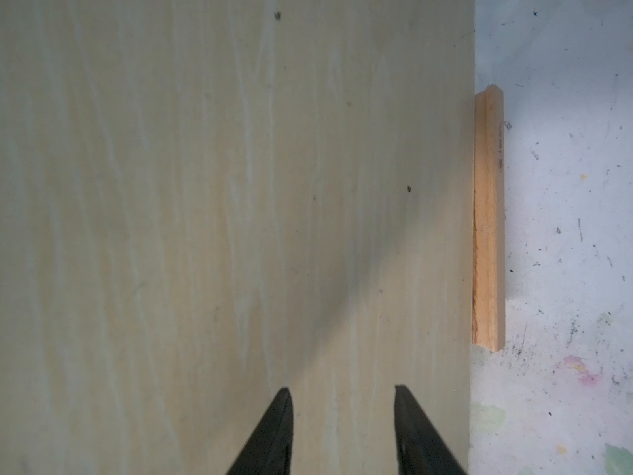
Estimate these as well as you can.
From the wooden ledge @ (487, 222) to the spot at pixel (230, 46) it is 20.7 cm.
The estimated distance from the spot at pixel (393, 292) to the spot at pixel (529, 447) is 23.2 cm.
The estimated depth of the spot at pixel (230, 46) from the camera is 9.4 cm.
As the crow flies, the spot at pixel (274, 224) to the spot at pixel (103, 56) is 6.3 cm.
Looking through the camera, the wooden ledge @ (487, 222) is about 20.6 cm away.
